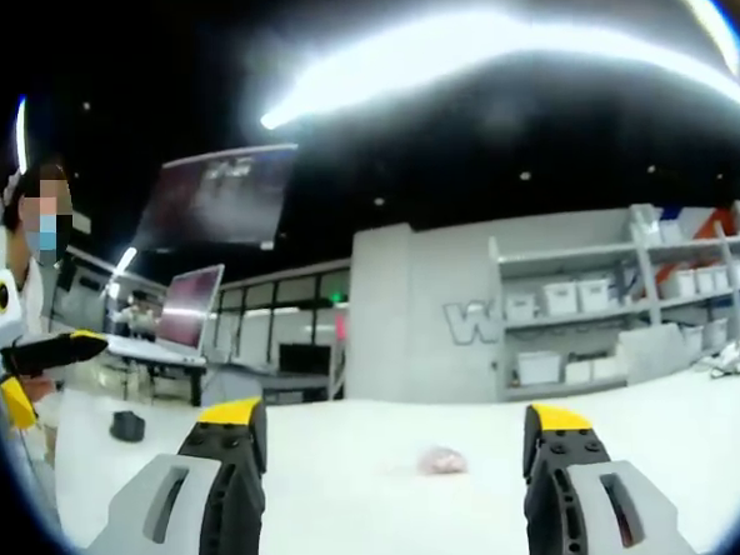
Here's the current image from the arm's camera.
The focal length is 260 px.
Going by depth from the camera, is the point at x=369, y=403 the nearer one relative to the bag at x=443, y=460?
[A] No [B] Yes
[A]
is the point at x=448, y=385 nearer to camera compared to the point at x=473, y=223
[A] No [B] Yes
[B]
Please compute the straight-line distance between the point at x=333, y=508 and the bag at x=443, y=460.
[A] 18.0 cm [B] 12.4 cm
[A]
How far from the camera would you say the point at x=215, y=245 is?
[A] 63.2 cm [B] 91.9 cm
[A]
